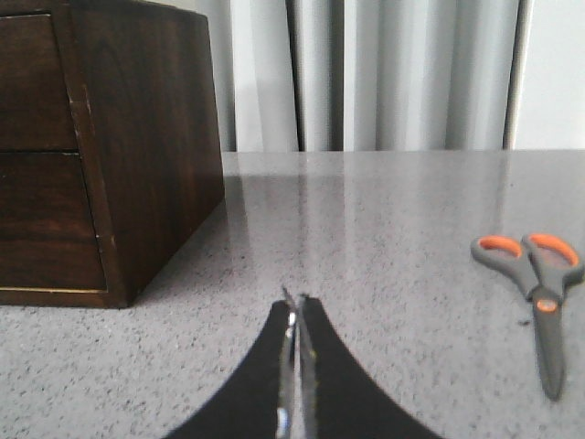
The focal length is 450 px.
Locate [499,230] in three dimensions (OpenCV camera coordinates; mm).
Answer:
(188, 19, 417)

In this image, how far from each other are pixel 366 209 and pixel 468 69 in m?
0.36

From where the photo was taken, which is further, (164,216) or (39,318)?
(164,216)

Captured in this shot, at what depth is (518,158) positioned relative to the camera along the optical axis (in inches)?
25.35

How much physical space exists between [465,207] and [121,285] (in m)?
0.35

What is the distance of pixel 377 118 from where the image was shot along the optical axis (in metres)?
0.74

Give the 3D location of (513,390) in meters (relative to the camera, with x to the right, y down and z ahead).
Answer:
(0.110, 0.092, 0.230)

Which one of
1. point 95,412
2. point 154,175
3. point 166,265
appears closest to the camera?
point 95,412

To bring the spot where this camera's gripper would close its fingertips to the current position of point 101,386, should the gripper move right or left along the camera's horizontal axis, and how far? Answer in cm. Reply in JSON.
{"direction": "left", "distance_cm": 10.7}

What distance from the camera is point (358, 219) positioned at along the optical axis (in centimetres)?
45.8

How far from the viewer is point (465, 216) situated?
1.482ft

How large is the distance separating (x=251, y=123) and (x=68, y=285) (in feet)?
1.59

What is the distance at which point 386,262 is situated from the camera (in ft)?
1.20

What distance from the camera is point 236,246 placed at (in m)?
0.41

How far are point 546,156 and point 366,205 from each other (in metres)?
0.33

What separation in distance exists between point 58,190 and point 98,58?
0.09m

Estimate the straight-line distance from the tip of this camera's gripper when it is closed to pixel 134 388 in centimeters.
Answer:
16.6

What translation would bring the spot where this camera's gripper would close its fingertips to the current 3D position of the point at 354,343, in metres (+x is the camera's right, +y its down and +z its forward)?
(0.034, 0.048, 0.152)

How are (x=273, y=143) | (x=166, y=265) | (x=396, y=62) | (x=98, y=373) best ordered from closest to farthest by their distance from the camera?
(x=98, y=373) < (x=166, y=265) < (x=396, y=62) < (x=273, y=143)

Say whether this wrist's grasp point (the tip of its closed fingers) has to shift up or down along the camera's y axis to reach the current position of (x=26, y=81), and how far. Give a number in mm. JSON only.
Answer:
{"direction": "up", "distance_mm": 107}

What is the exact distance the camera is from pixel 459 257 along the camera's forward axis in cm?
36.8

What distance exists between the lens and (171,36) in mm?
381

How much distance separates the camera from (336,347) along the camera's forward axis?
88mm

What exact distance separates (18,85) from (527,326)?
33.9 centimetres

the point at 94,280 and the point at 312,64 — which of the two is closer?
the point at 94,280

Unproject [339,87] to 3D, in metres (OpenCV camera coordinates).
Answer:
(0.071, -0.199, 0.730)

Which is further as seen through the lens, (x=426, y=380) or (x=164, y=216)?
(x=164, y=216)
